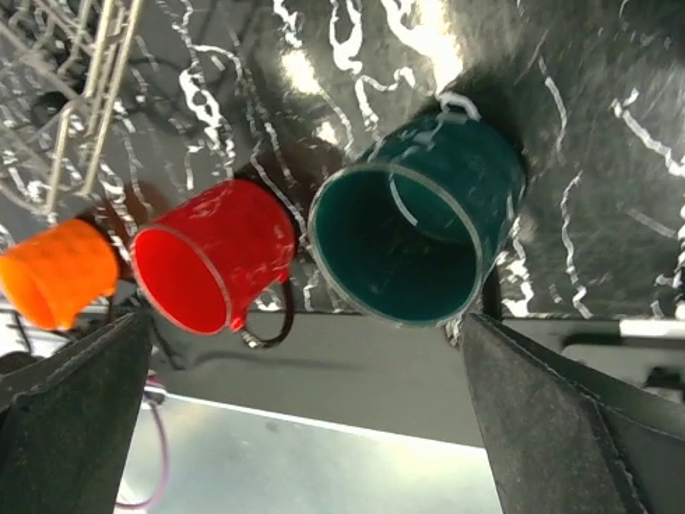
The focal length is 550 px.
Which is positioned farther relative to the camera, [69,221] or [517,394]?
[69,221]

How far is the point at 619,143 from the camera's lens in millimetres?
267

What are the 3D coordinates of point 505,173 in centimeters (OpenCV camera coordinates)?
(7.9, -4.0, 27.0)

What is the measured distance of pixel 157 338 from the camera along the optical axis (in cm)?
58.6

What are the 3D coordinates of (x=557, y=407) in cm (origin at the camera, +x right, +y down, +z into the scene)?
(3.6, 2.5, 9.4)

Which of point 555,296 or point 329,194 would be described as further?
point 555,296

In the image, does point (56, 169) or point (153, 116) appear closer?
point (56, 169)

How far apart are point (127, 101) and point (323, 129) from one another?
181 mm

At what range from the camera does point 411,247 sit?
12.68 inches

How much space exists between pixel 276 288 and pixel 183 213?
0.378 feet

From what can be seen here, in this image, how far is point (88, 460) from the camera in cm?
10.6

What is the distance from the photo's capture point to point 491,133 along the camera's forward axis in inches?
11.21

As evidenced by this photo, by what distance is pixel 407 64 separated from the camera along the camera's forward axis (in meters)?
0.298

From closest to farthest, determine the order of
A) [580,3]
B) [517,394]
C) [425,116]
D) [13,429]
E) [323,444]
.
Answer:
[13,429]
[517,394]
[580,3]
[425,116]
[323,444]

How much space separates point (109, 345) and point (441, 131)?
0.202 m

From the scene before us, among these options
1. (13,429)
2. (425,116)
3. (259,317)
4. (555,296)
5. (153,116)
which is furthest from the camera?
(259,317)

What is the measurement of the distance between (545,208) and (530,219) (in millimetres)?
11

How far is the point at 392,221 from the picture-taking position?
32.6 centimetres

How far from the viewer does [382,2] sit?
287 millimetres

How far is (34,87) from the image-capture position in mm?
476

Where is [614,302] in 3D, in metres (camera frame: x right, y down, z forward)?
(0.150, 0.025, 0.310)

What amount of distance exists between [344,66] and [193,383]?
41.3 cm

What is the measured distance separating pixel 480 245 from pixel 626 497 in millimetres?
166
